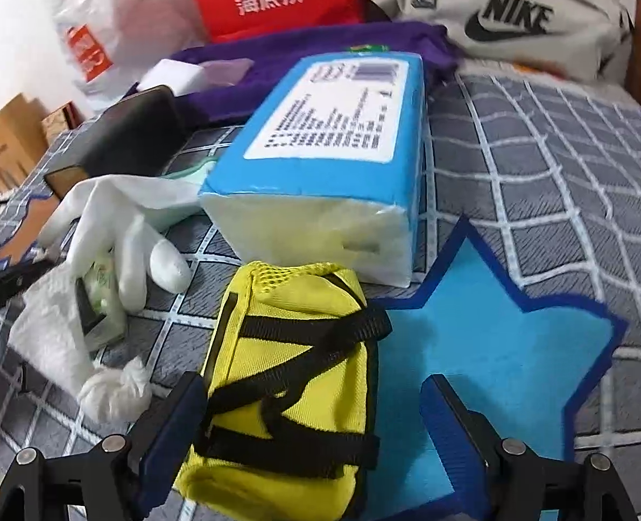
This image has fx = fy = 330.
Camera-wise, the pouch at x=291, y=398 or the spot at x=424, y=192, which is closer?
The pouch at x=291, y=398
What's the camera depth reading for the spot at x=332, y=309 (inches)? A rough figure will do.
5 in
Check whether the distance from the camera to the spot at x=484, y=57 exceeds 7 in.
Yes
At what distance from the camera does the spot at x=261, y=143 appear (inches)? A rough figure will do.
6 in
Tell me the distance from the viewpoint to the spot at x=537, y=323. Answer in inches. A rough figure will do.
5 in
